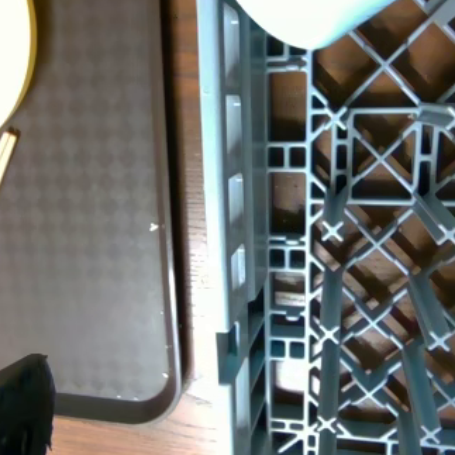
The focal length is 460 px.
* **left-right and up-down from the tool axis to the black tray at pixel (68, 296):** left by 153 millimeters and down by 131 millimeters
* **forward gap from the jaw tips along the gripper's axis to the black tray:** 232 millimeters
